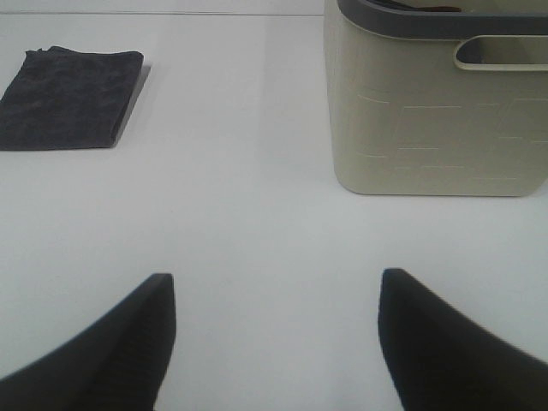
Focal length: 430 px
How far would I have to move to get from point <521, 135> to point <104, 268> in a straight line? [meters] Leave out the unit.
0.376

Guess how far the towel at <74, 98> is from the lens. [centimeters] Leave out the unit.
52.9

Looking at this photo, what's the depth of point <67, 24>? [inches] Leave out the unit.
25.6

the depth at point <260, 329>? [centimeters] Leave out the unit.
35.1

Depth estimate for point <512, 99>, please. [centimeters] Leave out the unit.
32.7

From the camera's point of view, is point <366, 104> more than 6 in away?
Yes.

